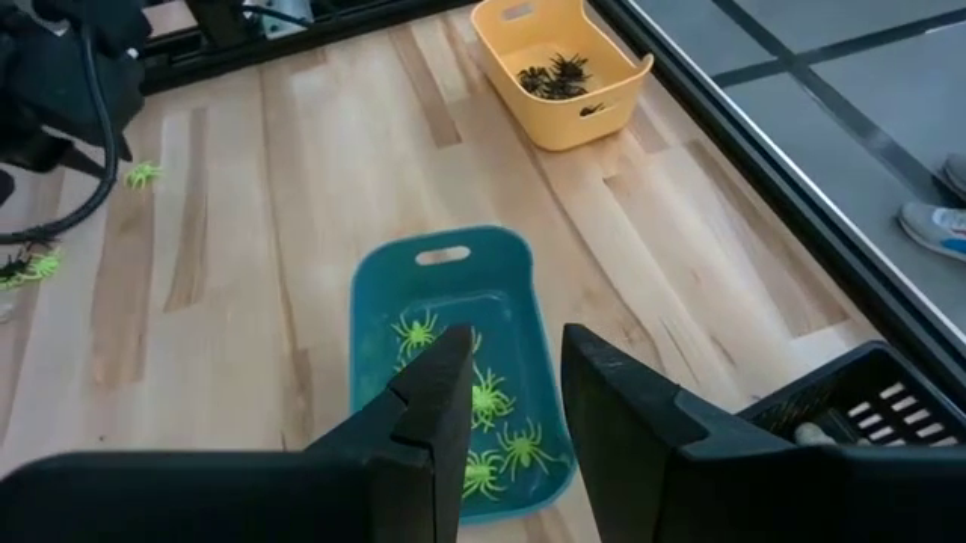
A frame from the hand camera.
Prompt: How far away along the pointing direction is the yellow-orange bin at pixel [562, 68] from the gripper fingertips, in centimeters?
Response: The yellow-orange bin at pixel [562, 68]: 38.4 centimeters.

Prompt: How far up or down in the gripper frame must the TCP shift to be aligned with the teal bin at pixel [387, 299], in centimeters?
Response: It's 7.1 centimeters down in the gripper's frame.

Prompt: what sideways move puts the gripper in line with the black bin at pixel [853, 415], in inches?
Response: It comes to 7.3 inches to the right.

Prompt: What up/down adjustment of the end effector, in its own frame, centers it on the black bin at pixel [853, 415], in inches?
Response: Move the gripper 4.2 inches down.

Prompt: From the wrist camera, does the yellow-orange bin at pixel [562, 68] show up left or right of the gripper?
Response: For the yellow-orange bin at pixel [562, 68], it's right.

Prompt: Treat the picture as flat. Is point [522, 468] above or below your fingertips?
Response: In the picture, point [522, 468] is below the fingertips.

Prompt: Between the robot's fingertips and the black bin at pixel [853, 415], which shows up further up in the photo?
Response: In the photo, the robot's fingertips appear further up.

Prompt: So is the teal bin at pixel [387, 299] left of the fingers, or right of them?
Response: Left, no doubt.

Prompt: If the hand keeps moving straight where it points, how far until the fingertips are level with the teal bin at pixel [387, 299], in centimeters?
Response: Looks like 18.5 centimeters.

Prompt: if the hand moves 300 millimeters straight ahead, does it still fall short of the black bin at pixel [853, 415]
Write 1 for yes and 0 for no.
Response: 0

